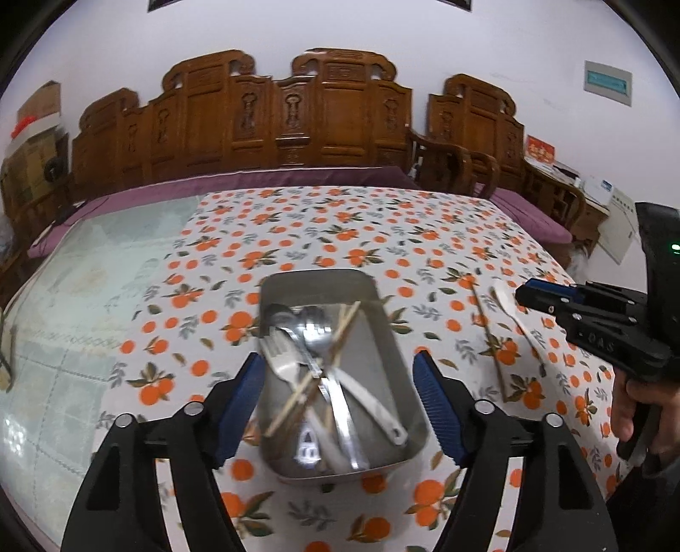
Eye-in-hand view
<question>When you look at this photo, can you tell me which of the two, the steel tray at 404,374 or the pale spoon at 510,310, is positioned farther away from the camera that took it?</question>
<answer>the pale spoon</answer>
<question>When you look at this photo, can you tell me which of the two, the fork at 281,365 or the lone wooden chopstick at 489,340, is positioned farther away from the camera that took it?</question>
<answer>the lone wooden chopstick</answer>
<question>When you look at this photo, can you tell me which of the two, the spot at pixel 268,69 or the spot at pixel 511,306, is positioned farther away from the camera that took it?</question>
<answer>the spot at pixel 268,69</answer>
